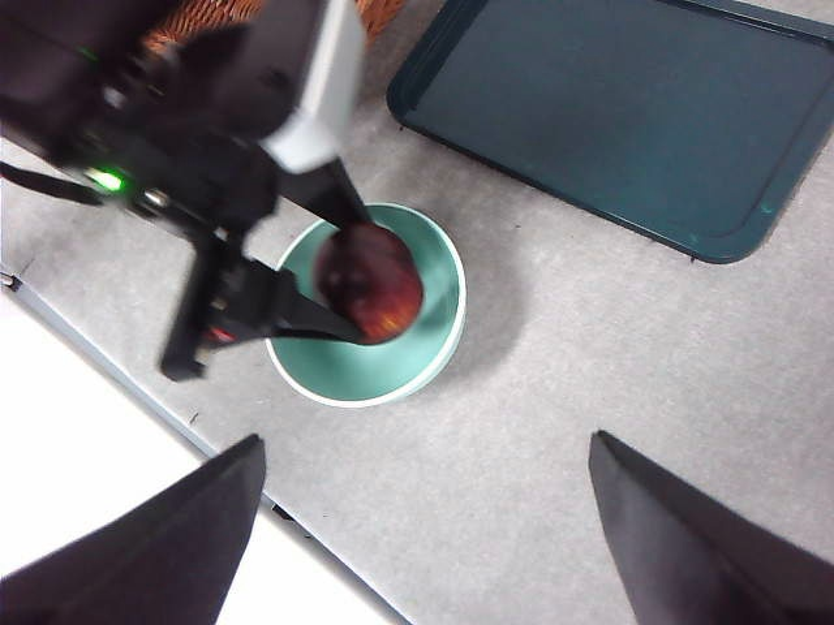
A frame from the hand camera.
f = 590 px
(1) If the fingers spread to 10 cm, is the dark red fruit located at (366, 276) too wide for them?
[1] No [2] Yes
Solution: 1
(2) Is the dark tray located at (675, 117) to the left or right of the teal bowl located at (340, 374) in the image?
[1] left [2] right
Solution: 2
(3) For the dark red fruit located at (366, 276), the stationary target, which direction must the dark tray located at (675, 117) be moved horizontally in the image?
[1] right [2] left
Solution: 2
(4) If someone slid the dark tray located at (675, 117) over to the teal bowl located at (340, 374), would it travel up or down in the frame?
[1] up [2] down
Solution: 2
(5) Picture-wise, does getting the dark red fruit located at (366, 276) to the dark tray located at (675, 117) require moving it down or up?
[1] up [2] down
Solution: 1
